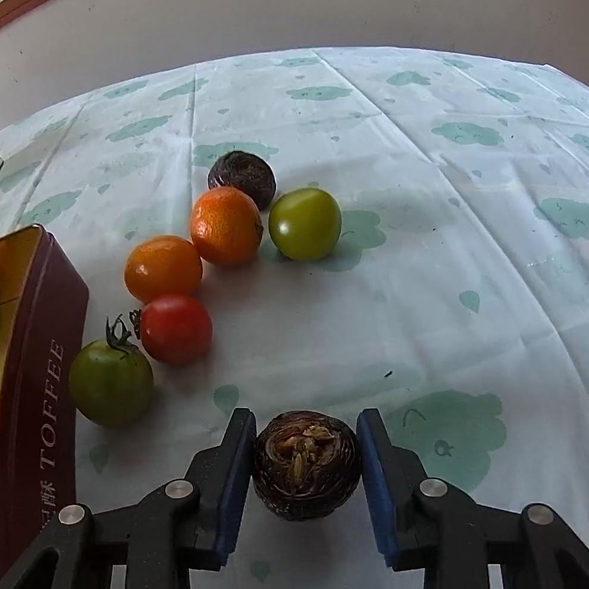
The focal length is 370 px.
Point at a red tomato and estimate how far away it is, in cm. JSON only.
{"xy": [175, 323], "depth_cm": 14.2}
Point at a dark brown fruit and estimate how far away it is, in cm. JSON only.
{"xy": [307, 457], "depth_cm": 10.2}
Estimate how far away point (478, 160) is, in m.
0.242
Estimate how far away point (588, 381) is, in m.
0.140
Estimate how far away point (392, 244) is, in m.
0.191
